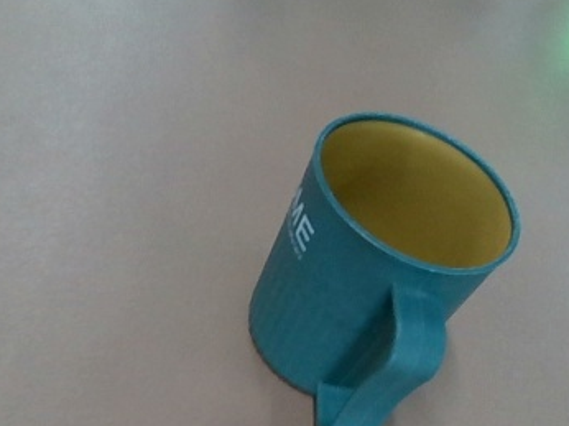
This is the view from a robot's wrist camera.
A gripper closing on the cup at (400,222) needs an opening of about 7 cm.
